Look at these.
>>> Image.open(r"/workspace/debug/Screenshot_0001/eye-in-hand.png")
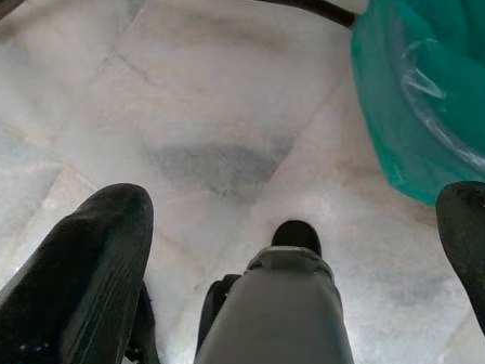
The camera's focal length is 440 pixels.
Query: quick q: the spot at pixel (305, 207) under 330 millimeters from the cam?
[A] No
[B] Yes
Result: A
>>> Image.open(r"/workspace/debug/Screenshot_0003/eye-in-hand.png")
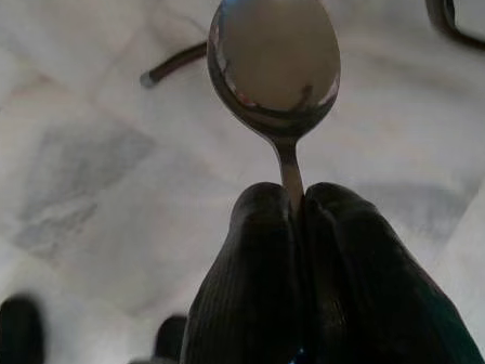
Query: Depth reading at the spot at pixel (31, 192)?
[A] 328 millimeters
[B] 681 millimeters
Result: B
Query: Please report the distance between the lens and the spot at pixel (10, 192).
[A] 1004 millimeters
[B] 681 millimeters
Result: B
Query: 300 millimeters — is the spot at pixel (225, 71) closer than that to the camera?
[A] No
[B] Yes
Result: B
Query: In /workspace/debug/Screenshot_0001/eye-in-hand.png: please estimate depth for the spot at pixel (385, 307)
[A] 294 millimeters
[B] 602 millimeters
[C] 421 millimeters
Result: B
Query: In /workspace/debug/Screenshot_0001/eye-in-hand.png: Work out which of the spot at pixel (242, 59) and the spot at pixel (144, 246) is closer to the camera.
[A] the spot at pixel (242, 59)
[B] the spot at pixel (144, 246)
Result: B
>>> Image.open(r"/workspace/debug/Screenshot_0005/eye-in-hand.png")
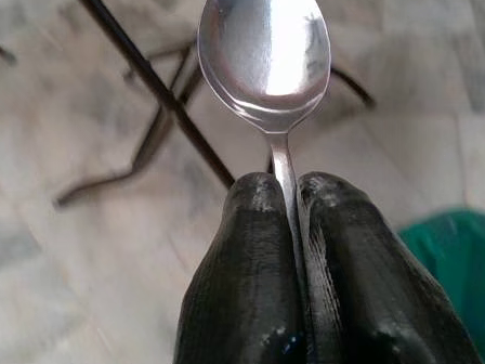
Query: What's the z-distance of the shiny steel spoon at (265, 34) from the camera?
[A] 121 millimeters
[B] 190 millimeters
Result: A
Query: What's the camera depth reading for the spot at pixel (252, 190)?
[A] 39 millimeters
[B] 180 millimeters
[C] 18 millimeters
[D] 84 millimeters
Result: D
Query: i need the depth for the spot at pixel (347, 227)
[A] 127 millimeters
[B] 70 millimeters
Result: B
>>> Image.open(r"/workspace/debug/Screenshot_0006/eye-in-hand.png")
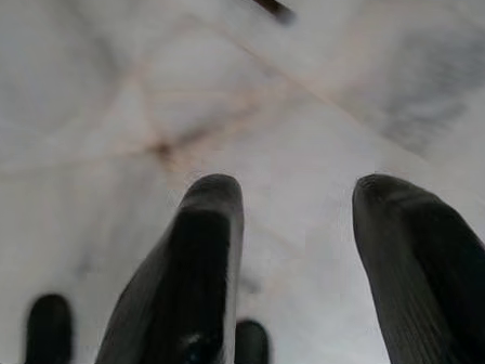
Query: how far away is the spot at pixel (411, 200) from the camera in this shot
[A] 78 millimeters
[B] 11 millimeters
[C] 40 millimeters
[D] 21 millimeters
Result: A
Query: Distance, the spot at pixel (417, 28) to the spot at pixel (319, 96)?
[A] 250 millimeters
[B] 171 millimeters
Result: A
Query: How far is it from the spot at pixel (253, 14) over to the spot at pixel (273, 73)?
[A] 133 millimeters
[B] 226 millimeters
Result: A
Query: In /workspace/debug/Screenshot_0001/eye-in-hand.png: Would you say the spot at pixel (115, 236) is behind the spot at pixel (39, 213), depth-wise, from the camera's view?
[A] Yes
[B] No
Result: B
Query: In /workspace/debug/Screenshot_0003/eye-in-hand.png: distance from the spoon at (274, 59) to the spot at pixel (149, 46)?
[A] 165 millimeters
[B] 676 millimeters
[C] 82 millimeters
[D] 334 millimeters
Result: B
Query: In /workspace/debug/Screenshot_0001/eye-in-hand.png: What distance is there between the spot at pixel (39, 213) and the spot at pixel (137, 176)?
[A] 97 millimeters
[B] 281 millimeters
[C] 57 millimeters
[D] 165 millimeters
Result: D
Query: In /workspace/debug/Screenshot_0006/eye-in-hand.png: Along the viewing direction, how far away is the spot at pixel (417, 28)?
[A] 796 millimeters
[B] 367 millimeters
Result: A
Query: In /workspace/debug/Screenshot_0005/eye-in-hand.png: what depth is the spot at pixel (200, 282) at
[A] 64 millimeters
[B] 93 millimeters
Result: A
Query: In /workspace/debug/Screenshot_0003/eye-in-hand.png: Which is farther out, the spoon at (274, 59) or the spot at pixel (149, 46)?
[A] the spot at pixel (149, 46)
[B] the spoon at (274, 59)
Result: A
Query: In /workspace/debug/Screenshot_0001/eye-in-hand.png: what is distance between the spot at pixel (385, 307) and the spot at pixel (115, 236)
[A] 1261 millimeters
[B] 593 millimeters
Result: B
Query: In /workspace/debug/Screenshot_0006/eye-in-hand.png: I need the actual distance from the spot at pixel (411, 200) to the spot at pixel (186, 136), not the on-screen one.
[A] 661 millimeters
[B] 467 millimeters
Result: A
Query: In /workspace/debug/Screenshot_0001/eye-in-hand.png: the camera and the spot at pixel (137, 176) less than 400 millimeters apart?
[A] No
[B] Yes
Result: A
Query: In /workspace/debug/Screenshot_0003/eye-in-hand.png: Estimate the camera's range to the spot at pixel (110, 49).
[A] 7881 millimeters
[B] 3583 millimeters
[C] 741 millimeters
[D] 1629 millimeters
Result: C
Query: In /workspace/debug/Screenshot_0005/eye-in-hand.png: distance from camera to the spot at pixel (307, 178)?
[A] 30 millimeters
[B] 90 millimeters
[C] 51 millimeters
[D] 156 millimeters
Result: B
